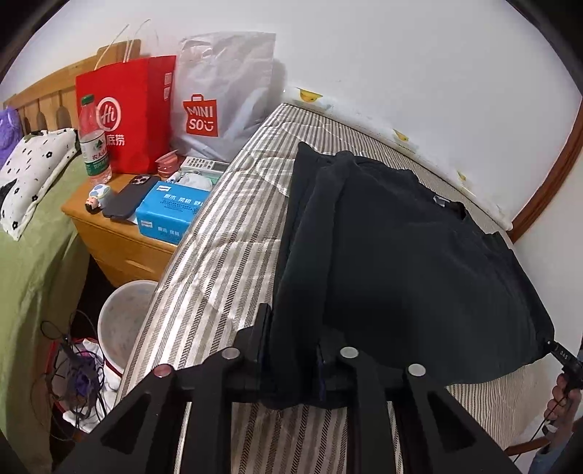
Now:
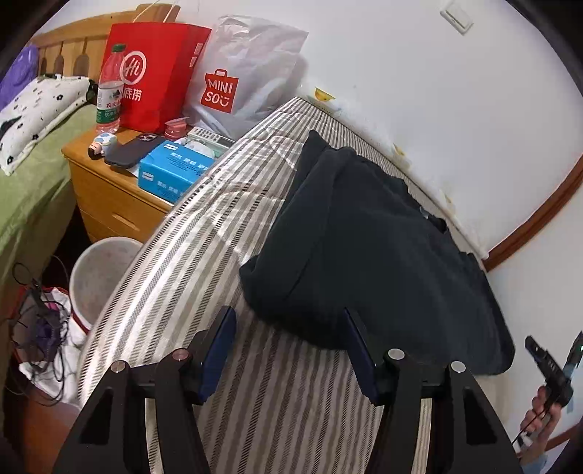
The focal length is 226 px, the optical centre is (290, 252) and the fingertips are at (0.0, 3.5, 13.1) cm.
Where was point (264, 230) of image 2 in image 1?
[257, 286]
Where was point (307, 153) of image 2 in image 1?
[298, 173]
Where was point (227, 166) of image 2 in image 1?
[211, 215]
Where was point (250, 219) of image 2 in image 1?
[241, 276]
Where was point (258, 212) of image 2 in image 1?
[249, 265]
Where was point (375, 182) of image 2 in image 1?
[380, 189]
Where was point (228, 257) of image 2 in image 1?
[223, 326]
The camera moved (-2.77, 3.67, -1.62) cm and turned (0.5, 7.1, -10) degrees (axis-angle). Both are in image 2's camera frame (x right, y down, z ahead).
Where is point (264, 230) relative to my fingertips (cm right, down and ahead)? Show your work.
In image 1: (257, 286)
Lens distortion: small
Without the rotation = (257, 286) rotated by (-0.5, -7.1, 10) degrees = (222, 280)
Disparity in y = 280 - 230 = 50 px
Pixels from centre = 280 - 252 = 28 px
Depth = (focal length * move down - pixels from centre * move ahead) / disparity = (226 * 3.67 - 28 * (-1.62)) / 50 = (829.42 - (-45.36)) / 50 = 874.78 / 50 = 17.5 cm
Right of the camera = (x - centre x) * depth / focal length = (264 - 290) * 17.5 / 226 = -2.0 cm
Down from the camera = (y - centre y) * depth / focal length = (230 - 252) * 17.5 / 226 = -1.7 cm
Offset = (right, down, depth) - fingertips = (-2.0, -1.7, 17.5) - (0.0, 3.5, 13.1) = (-2.0, -5.2, 4.4) cm
If I closed now, would that point be between the fingertips? no
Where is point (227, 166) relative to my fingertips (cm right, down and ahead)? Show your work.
In image 1: (211, 215)
Lens distortion: small
Without the rotation = (211, 215) rotated by (-0.5, -7.1, 10) degrees = (186, 199)
Disparity in x = 186 - 227 = -41 px
Pixels from centre = 186 - 290 = -104 px
Depth = (focal length * move right - pixels from centre * move ahead) / disparity = (226 * (-2.77) - (-104) * (-1.62)) / (-41) = (-626.02 - 168.48) / (-41) = -794.5 / (-41) = 19.4 cm
Right of the camera: about -5.8 cm
Down from the camera: about -8.0 cm
Offset = (right, down, depth) - fingertips = (-5.8, -8.0, 19.4) - (0.0, 3.5, 13.1) = (-5.8, -11.5, 6.3) cm
If I closed now, would that point be between the fingertips? no
